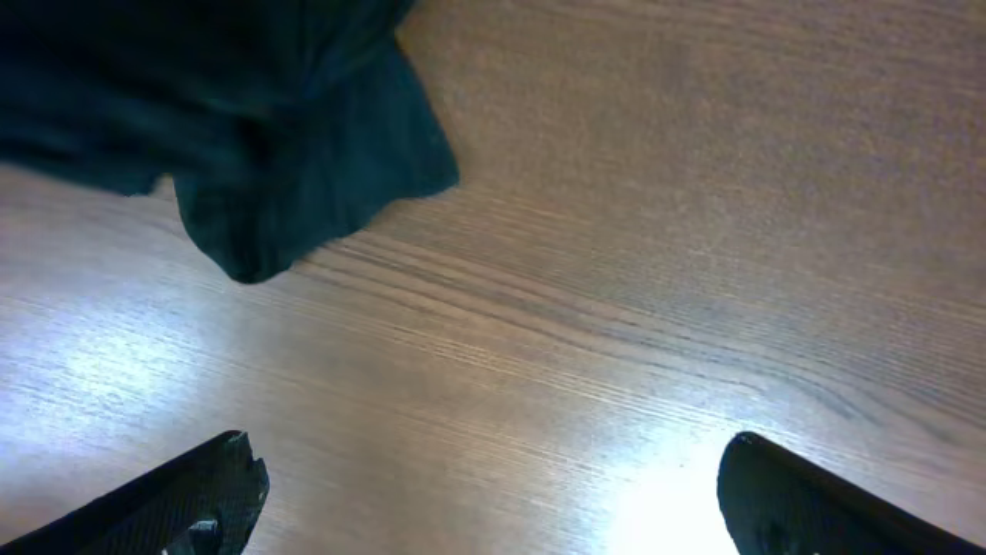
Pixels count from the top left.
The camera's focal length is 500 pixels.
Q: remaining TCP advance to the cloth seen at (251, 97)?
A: 23 centimeters
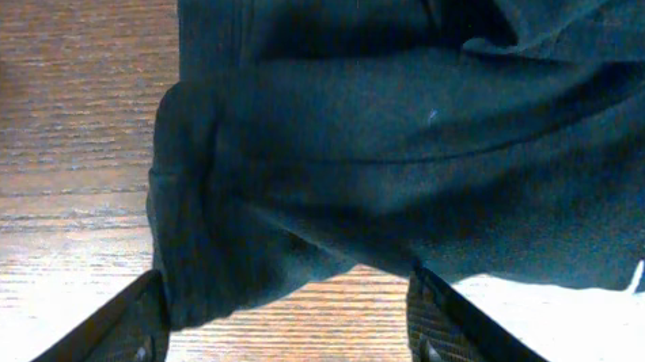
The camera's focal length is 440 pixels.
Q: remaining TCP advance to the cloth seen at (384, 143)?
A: 4 centimeters
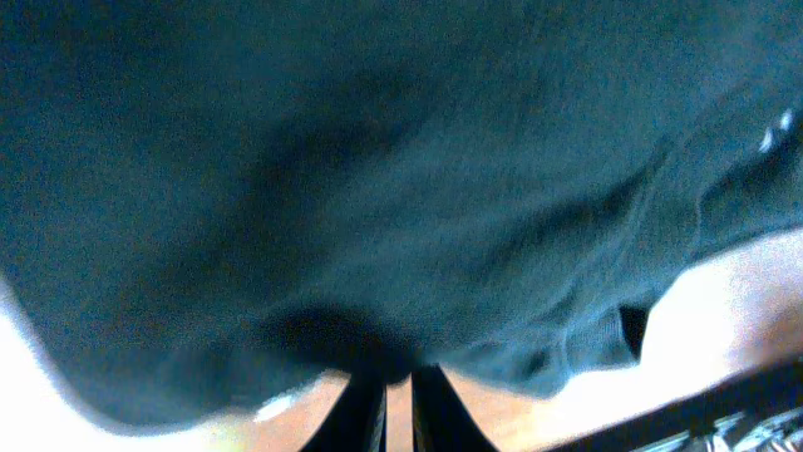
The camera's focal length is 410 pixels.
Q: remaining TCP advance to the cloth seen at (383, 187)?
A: 3 centimeters
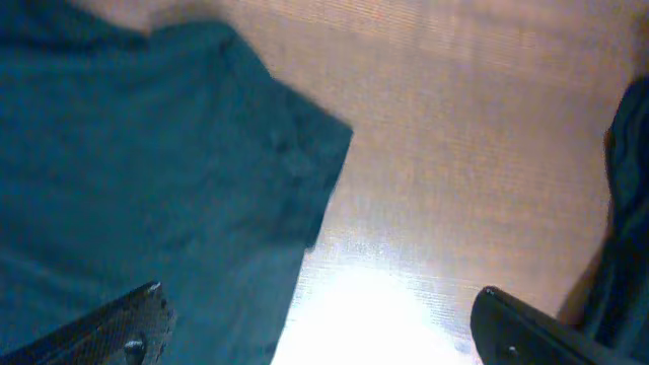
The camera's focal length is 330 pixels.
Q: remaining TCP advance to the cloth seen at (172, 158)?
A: 17 centimeters
